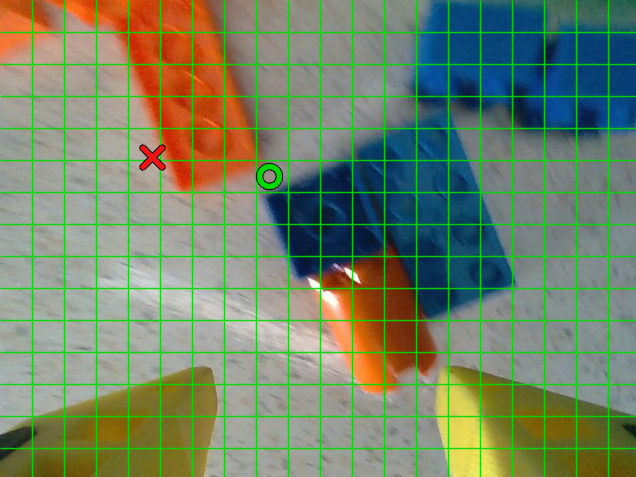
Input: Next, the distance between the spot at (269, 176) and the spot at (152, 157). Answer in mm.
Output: 47 millimeters.
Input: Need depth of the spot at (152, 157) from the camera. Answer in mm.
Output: 151 millimeters.
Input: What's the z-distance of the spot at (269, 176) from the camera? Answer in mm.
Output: 148 millimeters.
